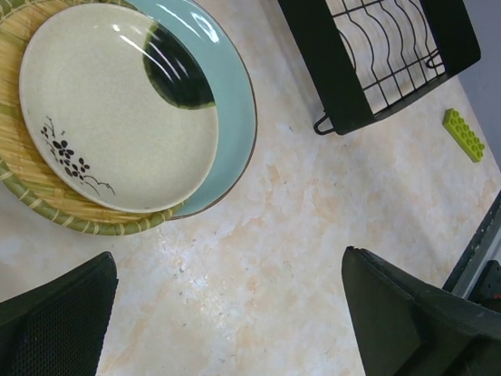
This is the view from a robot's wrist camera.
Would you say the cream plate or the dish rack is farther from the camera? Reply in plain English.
The more distant is the dish rack.
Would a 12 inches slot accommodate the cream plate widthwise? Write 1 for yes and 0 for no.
1
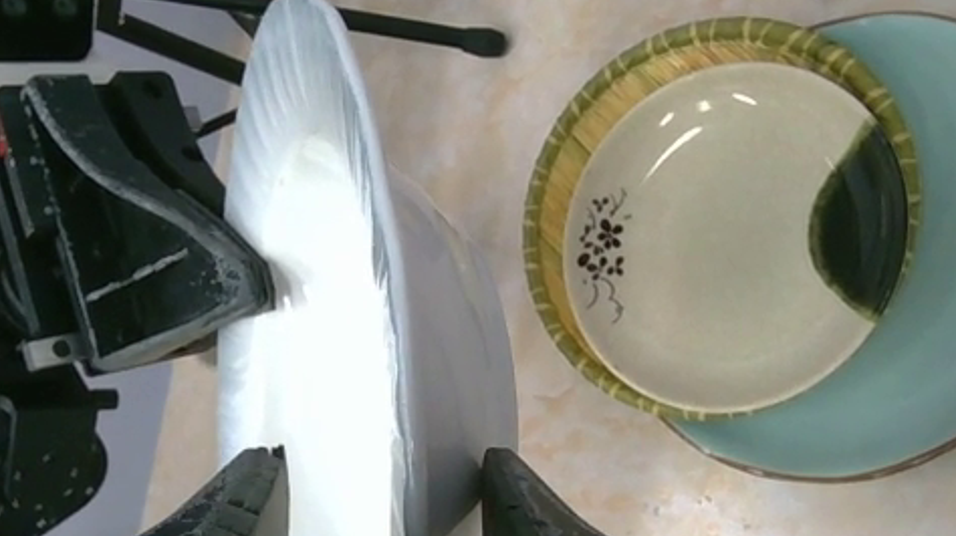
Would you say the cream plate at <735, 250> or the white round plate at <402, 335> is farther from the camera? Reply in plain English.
The more distant is the cream plate.
